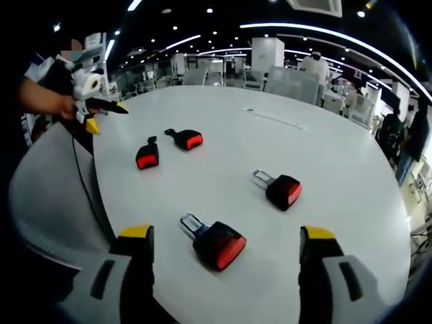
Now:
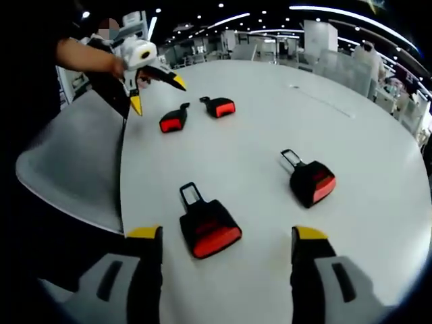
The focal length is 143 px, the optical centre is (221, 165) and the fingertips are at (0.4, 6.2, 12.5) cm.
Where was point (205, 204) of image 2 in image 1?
[209, 227]
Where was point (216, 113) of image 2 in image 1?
[187, 146]
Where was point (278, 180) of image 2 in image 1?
[255, 195]
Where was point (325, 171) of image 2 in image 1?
[291, 181]
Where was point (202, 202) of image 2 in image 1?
[205, 226]
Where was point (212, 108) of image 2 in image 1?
[181, 141]
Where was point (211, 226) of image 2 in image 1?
[224, 240]
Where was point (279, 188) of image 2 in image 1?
[258, 201]
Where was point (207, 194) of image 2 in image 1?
[204, 220]
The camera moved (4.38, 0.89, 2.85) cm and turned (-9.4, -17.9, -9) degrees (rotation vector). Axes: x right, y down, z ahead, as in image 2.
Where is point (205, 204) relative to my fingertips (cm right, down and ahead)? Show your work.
Match in image 1: (209, 227)
Lens distortion: small
Without the rotation = (209, 227) rotated by (9.4, 17.9, 9) degrees = (246, 202)
Disparity in x = 246 − 205 = 41 px
Pixels from centre = 246 − 221 = 25 px
Depth = (focal length × move right − pixels from centre × move ahead) / disparity = (143 × 4.38 − 25 × 2.85) / 41 = (626.34 − 71.25) / 41 = 555.09 / 41 = 13.5 cm
Right of the camera = (x − centre x) × depth / focal length = (205 − 221) × 13.5 / 143 = -1.5 cm
Down from the camera = (y − centre y) × depth / focal length = (204 − 165) × 13.5 / 143 = 3.7 cm
Offset = (right, down, depth) − fingertips = (-1.5, 3.7, 13.5) − (0.4, 6.2, 12.5) = (-1.9, -2.5, 1.0) cm
Would the fingertips close on that exact spot? no
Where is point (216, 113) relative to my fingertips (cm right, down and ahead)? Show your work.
Match in image 1: (187, 146)
Lens distortion: small
Without the rotation = (187, 146) rotated by (9.4, 17.9, 9) degrees = (237, 120)
Disparity in x = 237 − 216 = 21 px
Pixels from centre = 237 − 221 = 16 px
Depth = (focal length × move right − pixels from centre × move ahead) / disparity = (143 × 4.38 − 16 × 2.85) / 21 = (626.34 − 45.6) / 21 = 580.74 / 21 = 27.7 cm
Right of the camera ≈ -1.0 cm
Down from the camera ≈ -10.5 cm
Offset = (right, down, depth) − fingertips = (-1.0, -10.5, 27.7) − (0.4, 6.2, 12.5) = (-1.4, -16.7, 15.2) cm
Would the fingertips close on that exact spot? no
